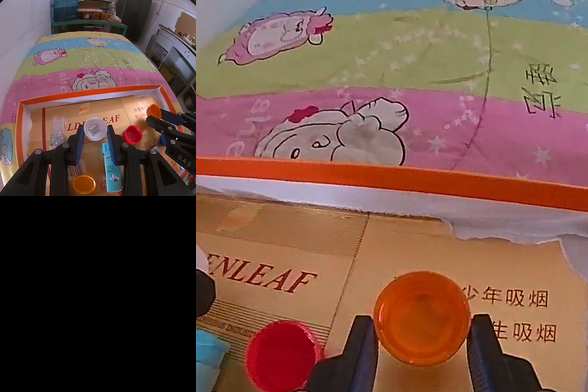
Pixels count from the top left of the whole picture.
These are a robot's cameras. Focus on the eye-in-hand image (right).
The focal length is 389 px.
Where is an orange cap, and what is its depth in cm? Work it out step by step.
Location: (423, 317)
Edges: (412, 271), (433, 366)
Size in pixels = √((433 − 412)² + (366 − 271)²) = 97 px
True size ≈ 3.1 cm
Depth = focal length × true size ÷ size in pixels = 389 × 3.1 ÷ 97 = 12.4 cm
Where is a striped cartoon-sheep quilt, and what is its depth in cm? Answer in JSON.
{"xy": [492, 64], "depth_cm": 25.6}
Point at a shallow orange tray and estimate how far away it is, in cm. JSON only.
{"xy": [365, 178], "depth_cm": 16.7}
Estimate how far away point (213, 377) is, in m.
0.13
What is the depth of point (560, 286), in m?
0.15
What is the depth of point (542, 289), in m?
0.15
